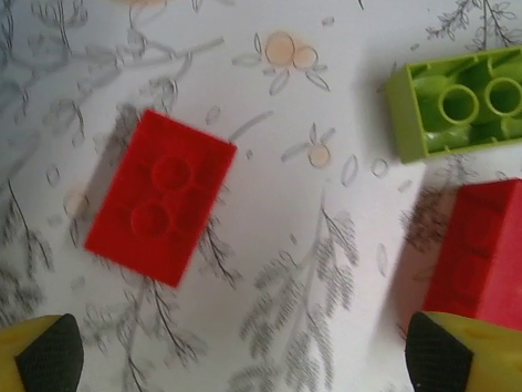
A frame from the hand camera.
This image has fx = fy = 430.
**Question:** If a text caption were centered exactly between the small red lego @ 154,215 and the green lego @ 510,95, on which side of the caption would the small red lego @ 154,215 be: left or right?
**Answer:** left

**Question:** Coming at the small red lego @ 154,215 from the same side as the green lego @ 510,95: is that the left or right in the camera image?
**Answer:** right

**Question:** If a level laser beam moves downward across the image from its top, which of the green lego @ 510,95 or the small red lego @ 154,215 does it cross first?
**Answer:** the green lego

